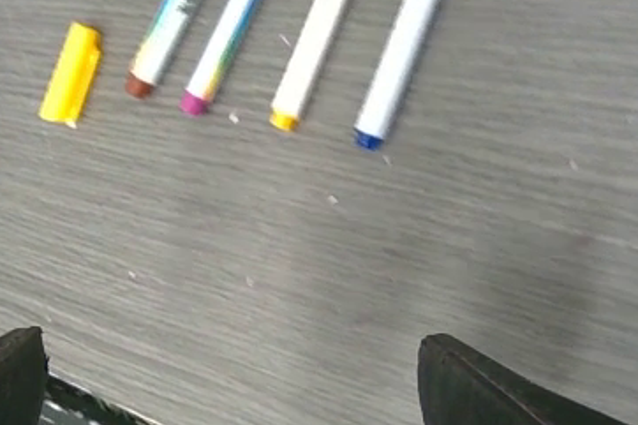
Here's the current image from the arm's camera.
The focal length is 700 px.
Should a hand pushing the yellow pen cap at <74, 71> toward the gripper rest on its right side, camera's view?
Answer:
No.
If you nudge a selection box from the blue pen at <402, 44> to the yellow pen cap at <74, 71> on this image using arrow keys, do you press right or left?
Answer:
Left.
